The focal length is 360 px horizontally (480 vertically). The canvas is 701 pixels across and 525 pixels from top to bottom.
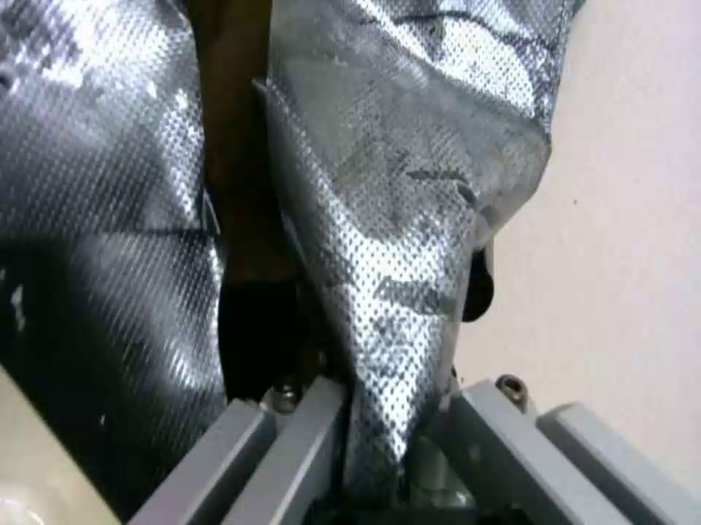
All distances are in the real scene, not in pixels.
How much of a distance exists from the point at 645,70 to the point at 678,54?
2.7cm

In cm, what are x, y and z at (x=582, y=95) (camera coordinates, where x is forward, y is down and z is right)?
(43.0, -15.3, 28.0)

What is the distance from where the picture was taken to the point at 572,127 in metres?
0.45

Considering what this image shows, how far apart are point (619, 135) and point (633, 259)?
125 millimetres

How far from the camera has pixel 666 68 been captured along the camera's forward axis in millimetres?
389

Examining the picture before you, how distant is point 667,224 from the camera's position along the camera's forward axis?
432 millimetres

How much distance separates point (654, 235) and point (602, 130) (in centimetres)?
12.0

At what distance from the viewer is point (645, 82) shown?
15.77 inches

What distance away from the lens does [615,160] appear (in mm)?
435

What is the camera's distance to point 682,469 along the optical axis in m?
0.51

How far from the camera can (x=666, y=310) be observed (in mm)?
459

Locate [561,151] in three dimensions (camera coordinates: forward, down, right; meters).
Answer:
(0.458, -0.109, 0.270)

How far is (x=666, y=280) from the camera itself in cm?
44.9

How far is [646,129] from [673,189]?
2.52 inches

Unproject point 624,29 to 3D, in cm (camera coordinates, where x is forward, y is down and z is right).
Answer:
(39.4, -19.6, 30.4)

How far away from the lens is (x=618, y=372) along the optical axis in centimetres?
51.0

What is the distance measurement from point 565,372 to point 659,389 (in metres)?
0.11

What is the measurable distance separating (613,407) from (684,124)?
311mm
